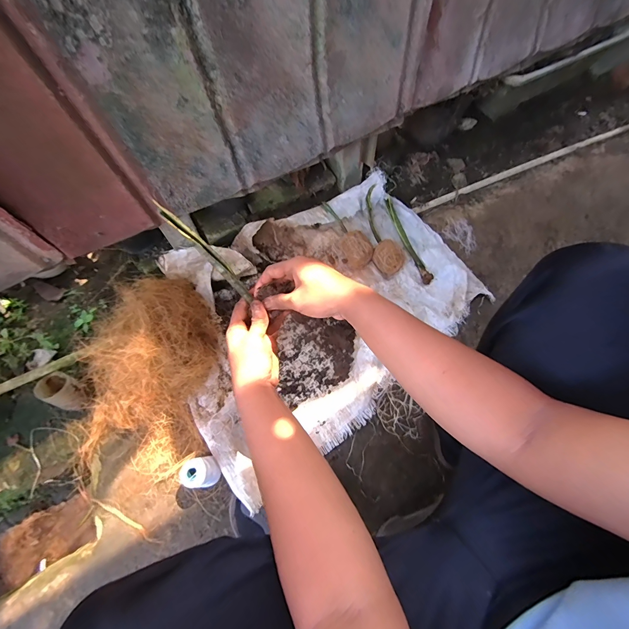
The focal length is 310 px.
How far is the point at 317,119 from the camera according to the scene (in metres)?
0.635

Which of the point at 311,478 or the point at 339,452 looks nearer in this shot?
the point at 311,478

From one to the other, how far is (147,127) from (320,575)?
0.652m

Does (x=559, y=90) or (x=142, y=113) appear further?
(x=559, y=90)

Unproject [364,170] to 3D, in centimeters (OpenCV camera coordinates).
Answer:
(15.1, -43.2, 93.4)

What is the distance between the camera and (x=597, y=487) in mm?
266

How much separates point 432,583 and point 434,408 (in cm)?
18.7

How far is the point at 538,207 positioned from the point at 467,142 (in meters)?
0.318

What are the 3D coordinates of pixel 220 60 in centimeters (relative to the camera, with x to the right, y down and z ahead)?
(-14.4, -38.9, 47.6)

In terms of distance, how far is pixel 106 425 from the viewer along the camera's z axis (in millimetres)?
689

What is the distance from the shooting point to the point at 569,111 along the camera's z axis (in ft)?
3.367

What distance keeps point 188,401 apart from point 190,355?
0.124 meters

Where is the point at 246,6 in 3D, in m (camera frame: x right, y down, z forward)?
(-0.099, -0.449, 0.452)

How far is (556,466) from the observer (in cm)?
29.1

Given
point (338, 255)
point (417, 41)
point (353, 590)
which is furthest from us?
point (338, 255)

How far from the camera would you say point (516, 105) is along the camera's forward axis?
102.3cm

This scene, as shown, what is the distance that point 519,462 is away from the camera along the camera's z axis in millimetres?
318

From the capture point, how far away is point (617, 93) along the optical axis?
106.2 cm

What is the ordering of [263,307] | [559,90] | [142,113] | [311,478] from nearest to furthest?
[311,478], [263,307], [142,113], [559,90]

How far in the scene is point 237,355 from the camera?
419 mm

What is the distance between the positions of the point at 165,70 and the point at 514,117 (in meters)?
1.079

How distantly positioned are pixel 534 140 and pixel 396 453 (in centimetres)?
106.6

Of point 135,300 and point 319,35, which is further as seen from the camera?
point 135,300
